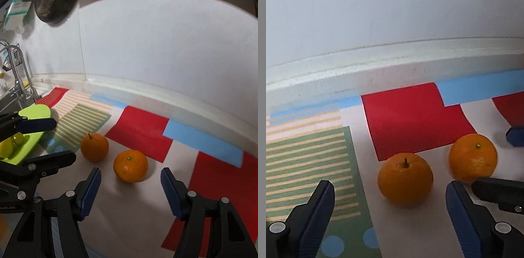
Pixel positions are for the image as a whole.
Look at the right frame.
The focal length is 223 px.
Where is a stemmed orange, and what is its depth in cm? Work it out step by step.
Position in the image: (406, 179)
Edge pixels: (377, 180), (433, 180)
Size in the image = 433 - 377 = 56 px
True size ~ 4.0 cm
Distance = focal length * true size / size in the image = 223 * 4.0 / 56 = 15.9 cm
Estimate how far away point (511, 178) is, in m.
0.178
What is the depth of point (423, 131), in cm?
21.9
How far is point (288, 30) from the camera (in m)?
0.193
